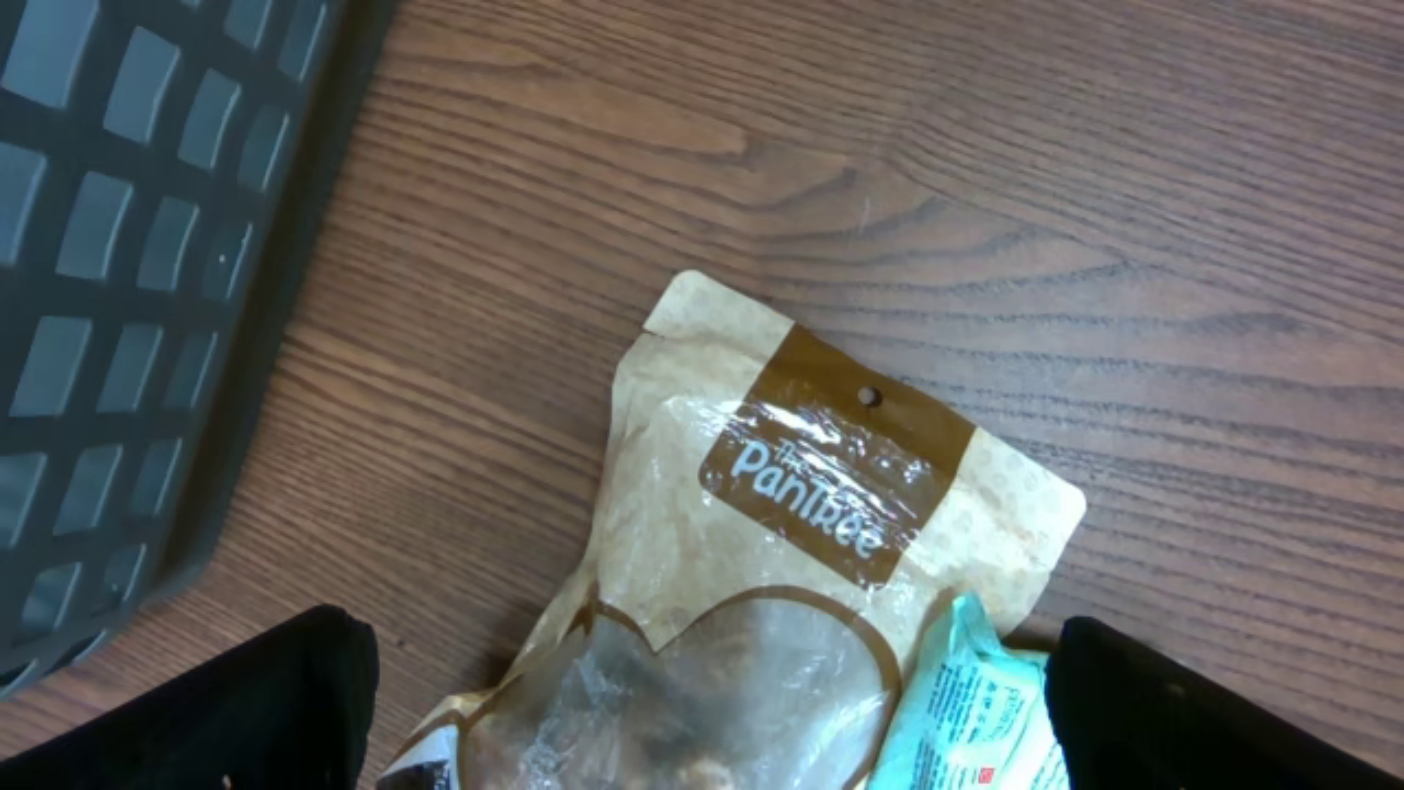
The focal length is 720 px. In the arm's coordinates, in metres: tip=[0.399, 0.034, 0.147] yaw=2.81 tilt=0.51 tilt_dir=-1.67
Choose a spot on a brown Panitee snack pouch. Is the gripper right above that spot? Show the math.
Brown Panitee snack pouch: at (812, 505)
Spot straight below the gripper: (754, 522)
Gap right in the picture ≈ 0.018 m
Gap up in the picture ≈ 0.005 m
Picture right, in the arm's axes = (cos(yaw), sin(yaw)) = (cos(2.81), sin(2.81)) = (-0.946, 0.326)
Picture up, in the arm's axes = (-sin(yaw), cos(yaw)) = (-0.326, -0.946)
Move = gap right × picture right + gap up × picture up = 0.018 × (-0.946, 0.326) + 0.005 × (-0.326, -0.946) = (-0.019, 0.001) m
Target = tip + move = (0.399, 0.034) + (-0.019, 0.001) = (0.380, 0.035) m
Length of the move = √((-0.019)² + 0.001²) = 0.019 m
Lined up (within 0.02 m)? 0.019 < 0.02, so yes
